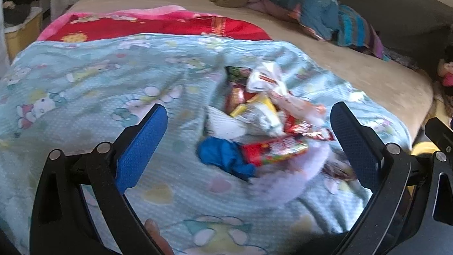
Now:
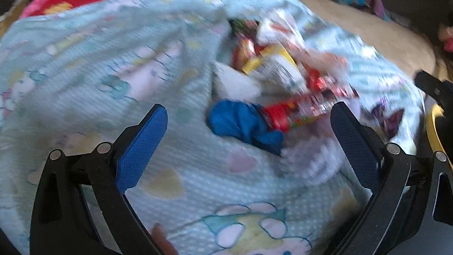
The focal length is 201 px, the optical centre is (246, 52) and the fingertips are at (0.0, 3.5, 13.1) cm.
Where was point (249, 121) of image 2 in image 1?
[229, 155]
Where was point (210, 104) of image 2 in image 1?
[200, 139]
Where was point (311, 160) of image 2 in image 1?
[270, 188]
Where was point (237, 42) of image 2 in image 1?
[230, 88]
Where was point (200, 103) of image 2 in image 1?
[192, 138]
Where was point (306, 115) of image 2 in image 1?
[277, 154]
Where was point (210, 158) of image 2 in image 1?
[196, 180]
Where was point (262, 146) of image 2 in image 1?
[237, 175]
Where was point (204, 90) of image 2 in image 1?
[197, 128]
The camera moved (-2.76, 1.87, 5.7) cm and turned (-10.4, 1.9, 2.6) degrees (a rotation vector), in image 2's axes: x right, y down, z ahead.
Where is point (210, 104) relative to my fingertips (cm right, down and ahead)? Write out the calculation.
Same point in image 1: (200, 139)
Lens distortion: too large to triangulate
Depth ≈ 21.6 cm
Right of the camera ≈ -4.0 cm
Down from the camera ≈ 5.8 cm
Offset = (right, down, depth) - fingertips = (-4.0, 5.8, 21.6) - (0.0, 3.5, 13.1) = (-4.0, 2.3, 8.5) cm
Would closing now pinch that exact spot? no
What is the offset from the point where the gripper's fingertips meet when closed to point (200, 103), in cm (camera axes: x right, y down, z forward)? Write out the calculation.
Same point in image 1: (192, 138)
Lens distortion: too large to triangulate
Depth ≈ 20.6 cm
Right of the camera ≈ -4.9 cm
Down from the camera ≈ 5.4 cm
Offset = (right, down, depth) - fingertips = (-4.9, 5.4, 20.6) - (0.0, 3.5, 13.1) = (-4.9, 1.9, 7.5) cm
Would closing now pinch that exact spot? no
